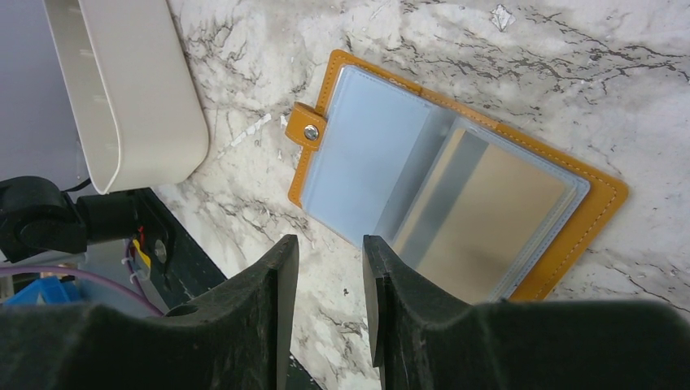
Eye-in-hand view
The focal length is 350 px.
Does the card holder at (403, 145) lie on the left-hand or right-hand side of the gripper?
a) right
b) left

a

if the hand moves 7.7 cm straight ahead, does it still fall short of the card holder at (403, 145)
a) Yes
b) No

b

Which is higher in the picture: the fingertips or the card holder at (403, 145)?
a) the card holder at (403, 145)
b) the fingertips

a

